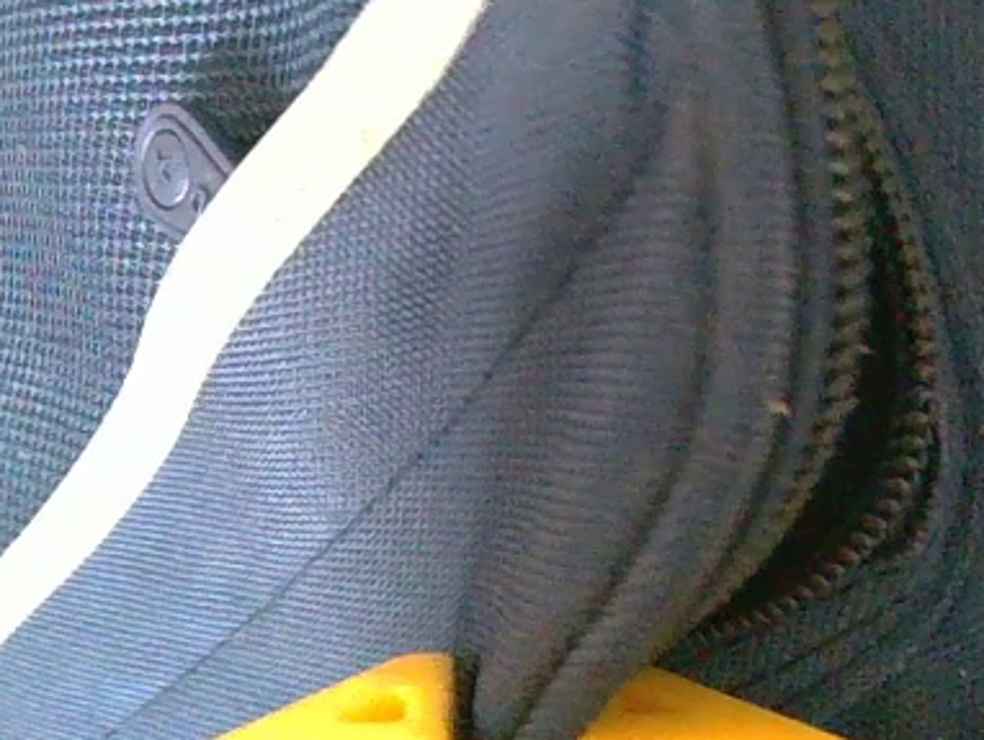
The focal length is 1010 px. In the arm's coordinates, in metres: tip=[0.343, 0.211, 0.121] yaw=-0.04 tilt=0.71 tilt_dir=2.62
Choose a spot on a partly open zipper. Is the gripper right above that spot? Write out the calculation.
Partly open zipper: pixel (871, 447)
Spot straight below the gripper: (528, 684)
Gap right in the image ≈ 0.027 m
Gap up in the image ≈ 0.024 m
Image right, in the arm's axes = (cos(yaw), sin(yaw)) = (cos(-0.04), sin(-0.04)) = (0.999, -0.040)
Image up, in the arm's axes = (-sin(yaw), cos(yaw)) = (0.040, 0.999)
Move = gap right × image right + gap up × image up = 0.027 × (0.999, -0.040) + 0.024 × (0.040, 0.999) = (0.028, 0.023) m
Target = tip + move = (0.343, 0.211) + (0.028, 0.023) = (0.371, 0.234) m
Distance to move = √(0.028² + 0.023²) = 0.036 m
Lined up (within 0.02 m)? 0.036 ≥ 0.02, so no
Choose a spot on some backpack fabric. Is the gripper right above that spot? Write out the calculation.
Backpack fabric: pixel (549, 733)
Spot straight below the gripper: (528, 684)
Gap right in the image ≈ 0.012 m
Gap up in the image ≈ 0.005 m (as if seen from straight overhead; perspective puts the point's pixel below the landing spot)
Image right, in the arm's axes = (cos(yaw), sin(yaw)) = (cos(-0.04), sin(-0.04)) = (0.999, -0.040)
Image up, in the arm's axes = (-sin(yaw), cos(yaw)) = (0.040, 0.999)
Move = gap right × image right + gap up × image up = 0.012 × (0.999, -0.040) + 0.005 × (0.040, 0.999) = (0.012, 0.005) m
Target = tip + move = (0.343, 0.211) + (0.012, 0.005) = (0.355, 0.216) m
Distance to move = √(0.012² + 0.005²) = 0.013 m
Lined up (within 0.02 m)? 0.013 < 0.02, so yes
